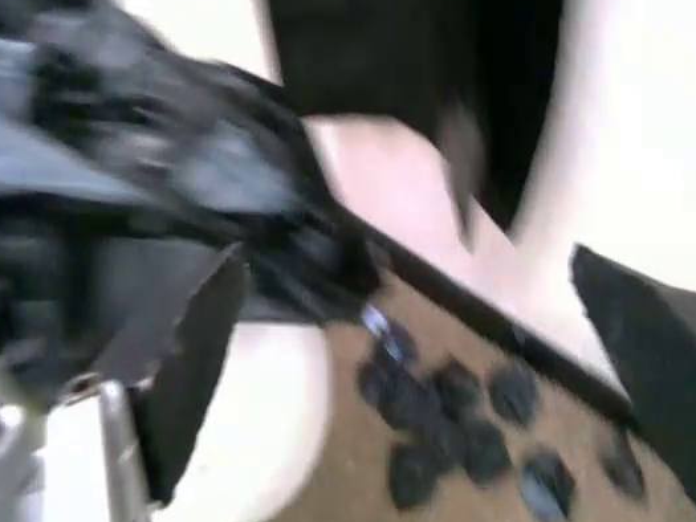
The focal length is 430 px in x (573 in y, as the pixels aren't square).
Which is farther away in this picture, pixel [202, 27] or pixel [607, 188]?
pixel [202, 27]
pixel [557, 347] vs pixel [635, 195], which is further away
pixel [557, 347]
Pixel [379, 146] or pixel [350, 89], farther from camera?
pixel [379, 146]
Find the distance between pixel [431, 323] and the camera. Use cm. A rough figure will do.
about 64 cm
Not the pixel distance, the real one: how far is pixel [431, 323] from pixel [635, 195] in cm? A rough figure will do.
about 32 cm
